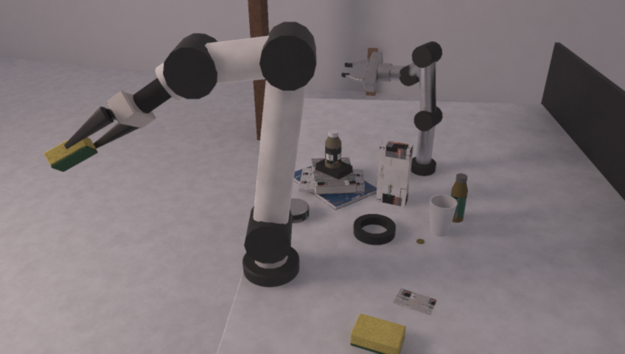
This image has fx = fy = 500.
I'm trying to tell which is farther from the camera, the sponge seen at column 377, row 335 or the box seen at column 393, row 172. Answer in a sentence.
In this photo, of the sponge seen at column 377, row 335 and the box seen at column 393, row 172, the more distant one is the box.

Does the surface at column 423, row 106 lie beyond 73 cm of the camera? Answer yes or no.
Yes.

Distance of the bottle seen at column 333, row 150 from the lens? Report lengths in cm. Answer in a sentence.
In camera coordinates, the bottle seen at column 333, row 150 has a depth of 150.3 cm.

